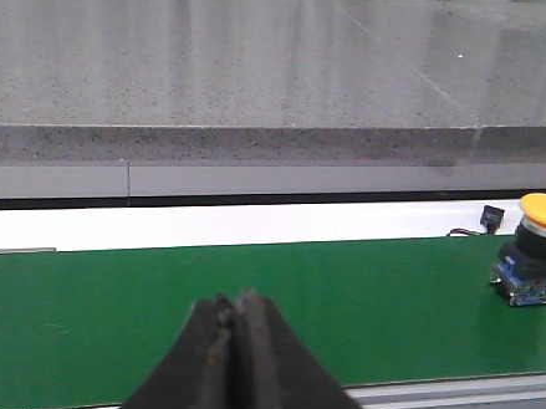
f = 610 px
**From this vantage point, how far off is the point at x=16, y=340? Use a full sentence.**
The distance from the camera to the point at x=16, y=340 is 37.0 centimeters.

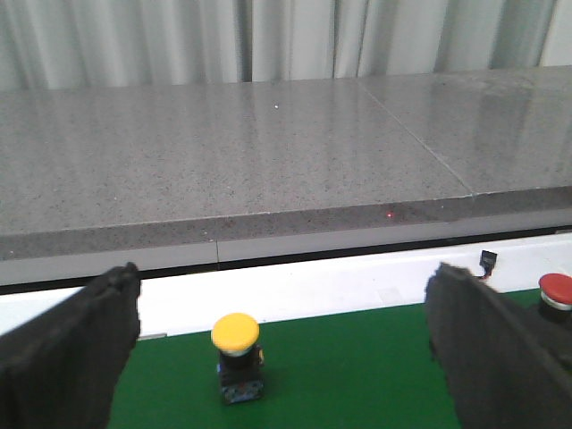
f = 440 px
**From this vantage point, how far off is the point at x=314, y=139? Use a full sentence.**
The distance from the camera to the point at x=314, y=139 is 81.8 centimeters.

